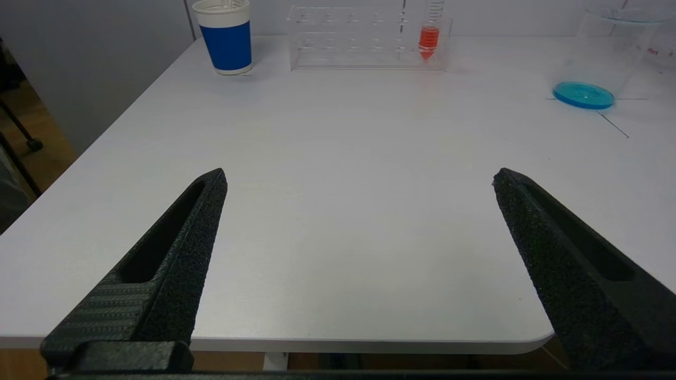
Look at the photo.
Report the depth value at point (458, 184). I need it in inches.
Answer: 12.6 inches
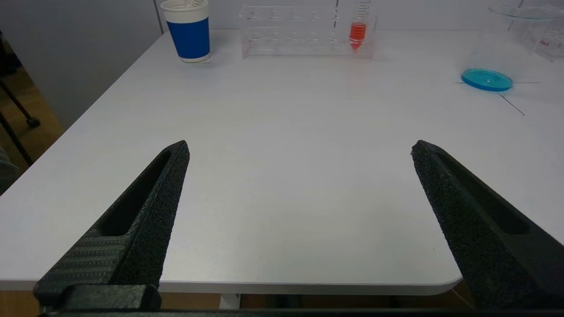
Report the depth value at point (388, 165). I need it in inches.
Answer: 12.0 inches
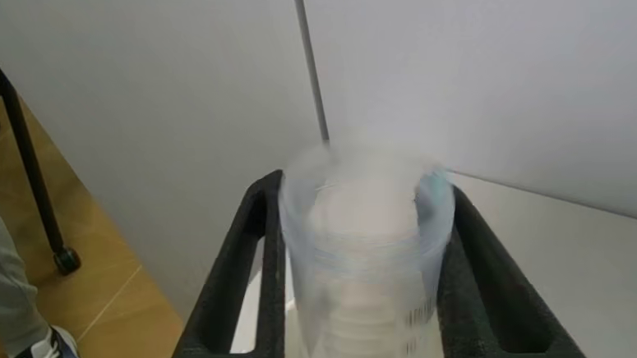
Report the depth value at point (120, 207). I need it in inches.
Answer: 29.4 inches
